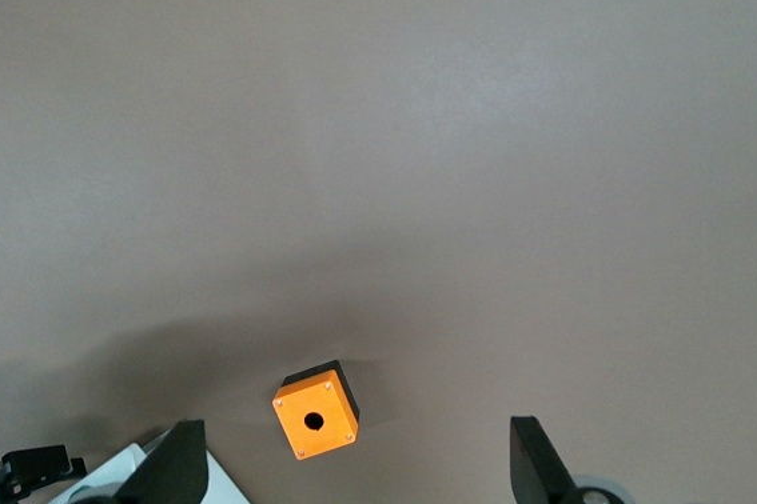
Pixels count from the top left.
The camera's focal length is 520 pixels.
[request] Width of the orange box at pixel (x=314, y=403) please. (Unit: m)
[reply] 0.083 meters
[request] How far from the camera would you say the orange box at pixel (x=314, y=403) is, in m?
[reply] 0.572 meters
